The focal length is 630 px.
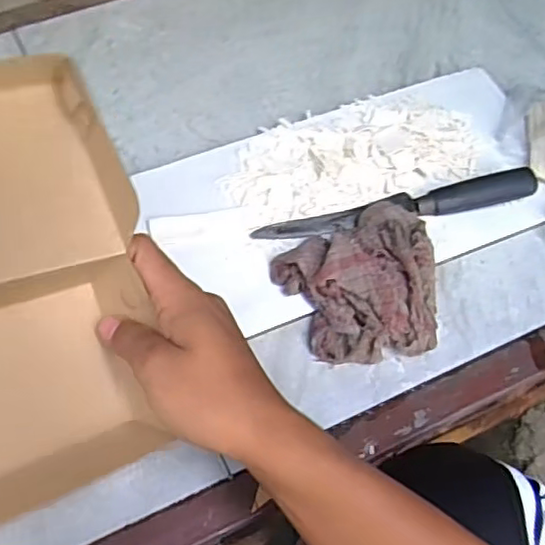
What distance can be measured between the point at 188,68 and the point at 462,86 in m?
0.268

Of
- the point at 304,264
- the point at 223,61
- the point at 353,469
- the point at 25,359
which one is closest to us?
the point at 353,469

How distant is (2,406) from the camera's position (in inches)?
14.00

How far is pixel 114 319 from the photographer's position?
14.67 inches

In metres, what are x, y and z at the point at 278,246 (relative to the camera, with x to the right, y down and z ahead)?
(0.003, -0.020, 0.541)

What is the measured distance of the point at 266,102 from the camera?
0.636 meters

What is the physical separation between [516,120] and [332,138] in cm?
18.0

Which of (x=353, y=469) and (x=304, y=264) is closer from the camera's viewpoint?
(x=353, y=469)

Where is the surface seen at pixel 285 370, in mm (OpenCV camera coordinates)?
(9, 80, 504)

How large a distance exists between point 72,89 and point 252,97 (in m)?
0.314

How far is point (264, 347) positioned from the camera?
0.511 metres

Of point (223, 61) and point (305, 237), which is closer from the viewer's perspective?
point (305, 237)

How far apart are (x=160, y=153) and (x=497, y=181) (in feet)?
0.987

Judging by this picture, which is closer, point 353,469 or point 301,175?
point 353,469

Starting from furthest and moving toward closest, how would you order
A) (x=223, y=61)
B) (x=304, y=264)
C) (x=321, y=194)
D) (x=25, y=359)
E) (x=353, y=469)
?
(x=223, y=61) → (x=321, y=194) → (x=304, y=264) → (x=25, y=359) → (x=353, y=469)

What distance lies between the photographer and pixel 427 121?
622 millimetres

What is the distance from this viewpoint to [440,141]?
0.611m

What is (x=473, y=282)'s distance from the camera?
0.563m

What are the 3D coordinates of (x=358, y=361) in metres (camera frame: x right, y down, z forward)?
(0.066, 0.072, 0.503)

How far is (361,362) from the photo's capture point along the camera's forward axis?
503 mm

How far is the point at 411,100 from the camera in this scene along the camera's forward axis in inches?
25.11

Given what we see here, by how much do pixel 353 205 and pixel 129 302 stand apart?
26.0 centimetres

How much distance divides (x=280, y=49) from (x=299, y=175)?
17.1cm
